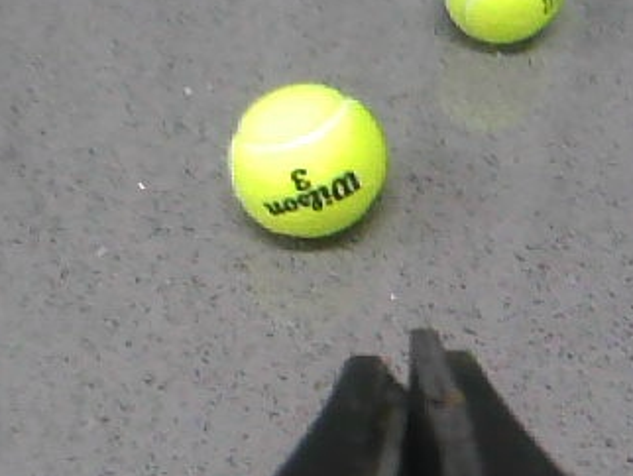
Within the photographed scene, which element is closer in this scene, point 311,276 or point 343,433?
point 343,433

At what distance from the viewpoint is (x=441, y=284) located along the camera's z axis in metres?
0.418

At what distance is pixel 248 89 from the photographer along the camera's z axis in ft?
1.687

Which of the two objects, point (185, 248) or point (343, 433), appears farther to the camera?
point (185, 248)

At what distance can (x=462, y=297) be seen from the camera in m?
0.413

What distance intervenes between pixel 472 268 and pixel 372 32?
0.617ft

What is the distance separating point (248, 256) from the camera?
0.431m

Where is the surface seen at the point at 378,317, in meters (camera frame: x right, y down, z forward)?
(0.026, 0.033, 0.406)

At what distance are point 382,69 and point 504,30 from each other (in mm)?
70

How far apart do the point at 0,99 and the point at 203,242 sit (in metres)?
0.152

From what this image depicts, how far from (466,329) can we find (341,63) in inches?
7.62

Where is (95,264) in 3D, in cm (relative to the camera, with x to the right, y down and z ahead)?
(-9.5, 1.1, 43.0)

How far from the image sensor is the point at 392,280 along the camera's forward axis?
42.0cm

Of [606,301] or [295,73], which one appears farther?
[295,73]

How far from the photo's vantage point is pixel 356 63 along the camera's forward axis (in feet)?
1.741

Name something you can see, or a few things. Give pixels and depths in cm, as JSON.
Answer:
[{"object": "ball", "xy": [307, 160], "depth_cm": 39.5}]

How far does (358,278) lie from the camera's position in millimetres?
422

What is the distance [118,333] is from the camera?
0.404 meters
